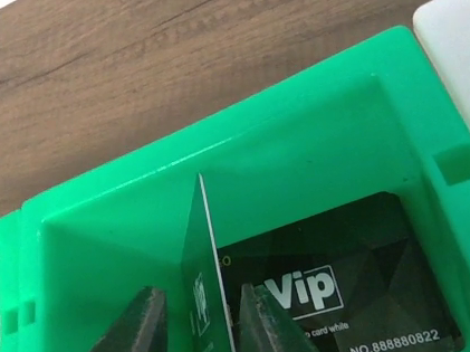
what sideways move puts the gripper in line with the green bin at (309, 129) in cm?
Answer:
right 2.7
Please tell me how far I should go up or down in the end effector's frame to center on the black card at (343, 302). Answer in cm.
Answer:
down 3.7
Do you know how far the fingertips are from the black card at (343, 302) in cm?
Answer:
7.5
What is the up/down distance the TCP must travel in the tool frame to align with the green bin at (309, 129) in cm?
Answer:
up 3.0
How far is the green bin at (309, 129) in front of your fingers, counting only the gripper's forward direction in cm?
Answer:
3.3
